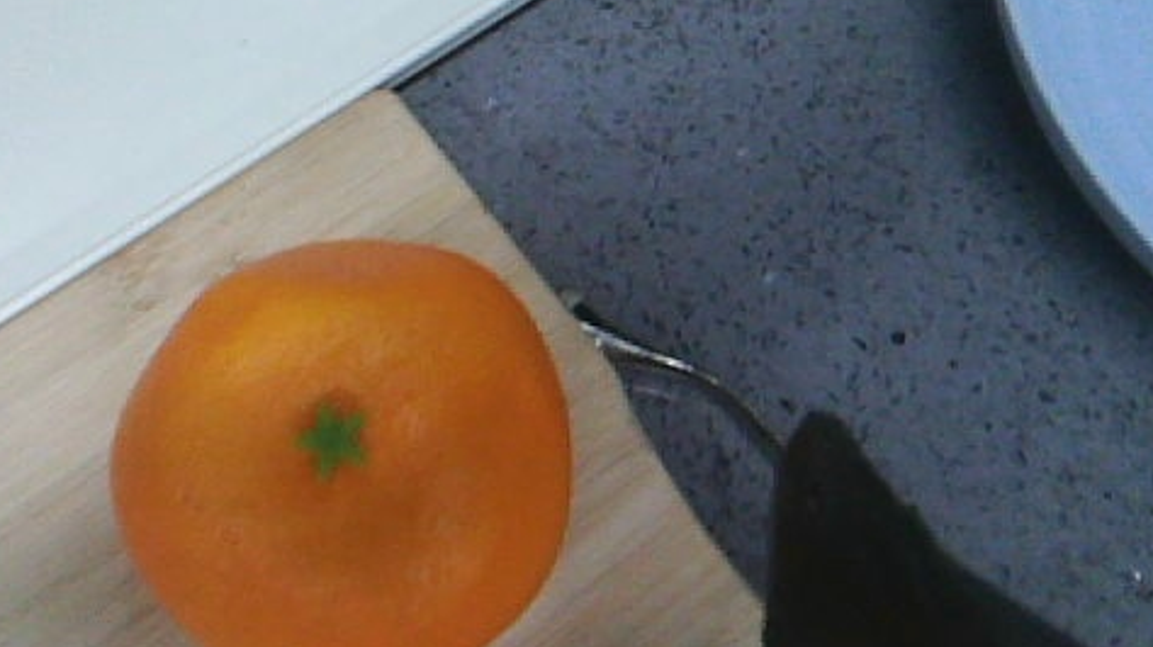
From which side should air be blown at the orange located at [341, 446] to move it away from the photo's middle, left or right?
Answer:
right
Which image half, left or right, should the arm drop a lid in so it shares a side with the orange located at [341, 446]?
Answer:
left
